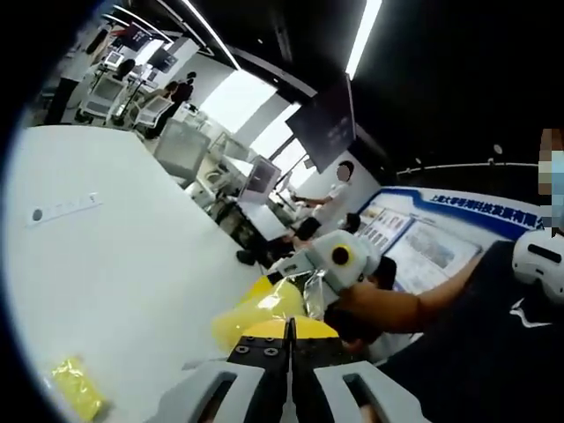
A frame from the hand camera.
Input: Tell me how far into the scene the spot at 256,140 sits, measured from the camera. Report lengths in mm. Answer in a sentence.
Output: The spot at 256,140 lies at roughly 4321 mm from the camera.
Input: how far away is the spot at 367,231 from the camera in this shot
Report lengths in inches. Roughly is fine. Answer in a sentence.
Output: The spot at 367,231 appears at a camera distance of 124 in.
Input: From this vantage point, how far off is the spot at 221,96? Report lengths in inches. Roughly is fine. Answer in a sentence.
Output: The estimated depth of the spot at 221,96 from the camera is 153 in.
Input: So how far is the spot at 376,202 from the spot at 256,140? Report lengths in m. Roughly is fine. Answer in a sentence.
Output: The distance from the spot at 376,202 to the spot at 256,140 is 3.28 m.
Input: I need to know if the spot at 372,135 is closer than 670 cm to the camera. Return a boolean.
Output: True
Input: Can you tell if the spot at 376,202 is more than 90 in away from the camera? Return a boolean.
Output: True
